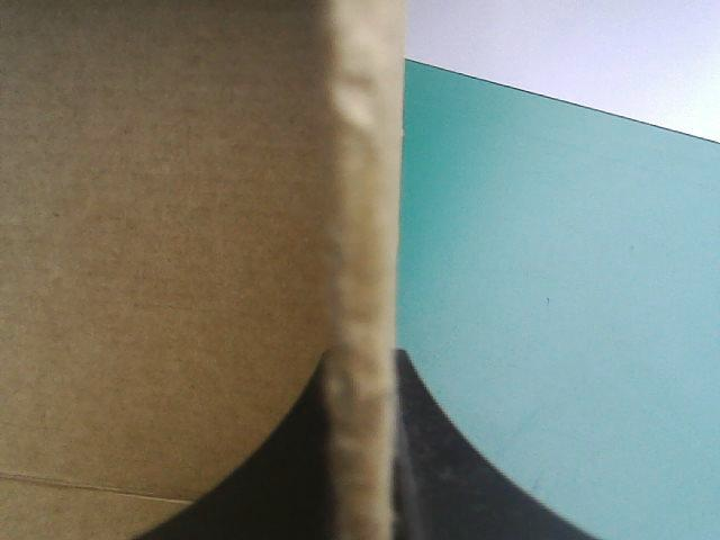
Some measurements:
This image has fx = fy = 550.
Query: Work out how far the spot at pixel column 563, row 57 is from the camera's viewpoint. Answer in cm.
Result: Relative to the camera, the spot at pixel column 563, row 57 sits at a depth of 60.4 cm.
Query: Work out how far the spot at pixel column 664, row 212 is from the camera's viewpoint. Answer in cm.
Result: Relative to the camera, the spot at pixel column 664, row 212 sits at a depth of 50.0 cm.
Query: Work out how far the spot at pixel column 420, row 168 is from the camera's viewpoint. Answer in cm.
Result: Relative to the camera, the spot at pixel column 420, row 168 sits at a depth of 56.6 cm.
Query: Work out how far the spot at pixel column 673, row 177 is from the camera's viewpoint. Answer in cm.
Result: Relative to the camera, the spot at pixel column 673, row 177 sits at a depth of 51.6 cm.
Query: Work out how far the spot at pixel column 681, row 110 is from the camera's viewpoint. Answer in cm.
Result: Relative to the camera, the spot at pixel column 681, row 110 sits at a depth of 54.8 cm.
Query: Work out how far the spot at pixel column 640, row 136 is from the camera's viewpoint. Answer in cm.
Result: Relative to the camera, the spot at pixel column 640, row 136 sits at a depth of 54.4 cm.
